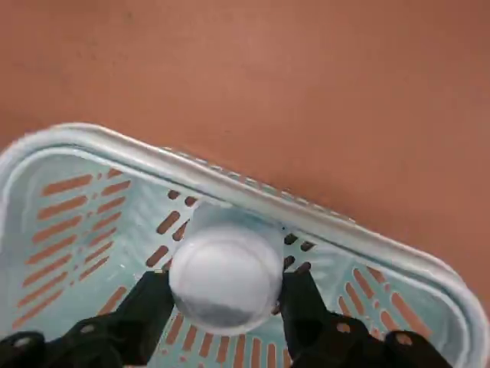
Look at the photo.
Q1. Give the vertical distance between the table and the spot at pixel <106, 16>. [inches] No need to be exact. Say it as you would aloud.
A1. Zero inches

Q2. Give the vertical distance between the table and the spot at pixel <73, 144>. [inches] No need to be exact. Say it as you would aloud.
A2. Six inches

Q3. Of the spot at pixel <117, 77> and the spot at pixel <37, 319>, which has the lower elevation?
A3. The spot at pixel <117, 77>

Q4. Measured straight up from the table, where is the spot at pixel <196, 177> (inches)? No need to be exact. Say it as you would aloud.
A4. Six inches

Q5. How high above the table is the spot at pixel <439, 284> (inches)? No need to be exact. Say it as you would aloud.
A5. Six inches

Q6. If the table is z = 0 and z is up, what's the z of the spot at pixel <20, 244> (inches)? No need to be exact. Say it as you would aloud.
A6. Five inches

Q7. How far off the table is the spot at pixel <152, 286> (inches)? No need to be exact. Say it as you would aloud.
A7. Seven inches

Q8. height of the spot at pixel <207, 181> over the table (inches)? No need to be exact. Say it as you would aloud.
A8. Six inches

